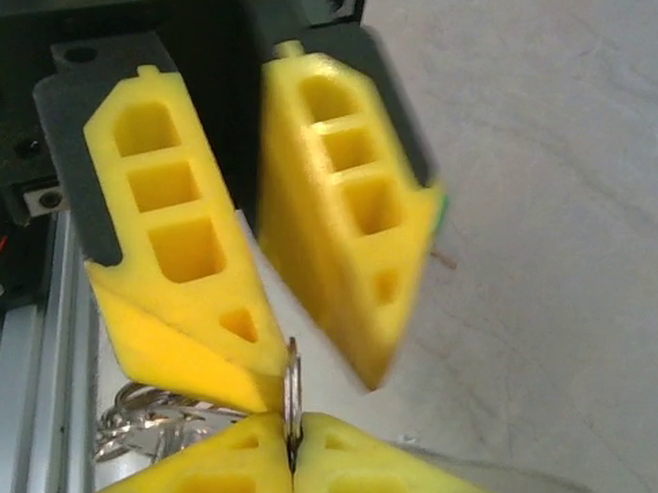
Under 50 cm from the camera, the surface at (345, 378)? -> yep
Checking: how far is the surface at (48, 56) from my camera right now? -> 10.3 cm
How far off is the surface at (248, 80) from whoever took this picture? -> 11.8 cm
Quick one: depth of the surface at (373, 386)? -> 10.1 cm
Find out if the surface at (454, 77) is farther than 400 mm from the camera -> yep
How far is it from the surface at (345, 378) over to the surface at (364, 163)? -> 21.7 cm
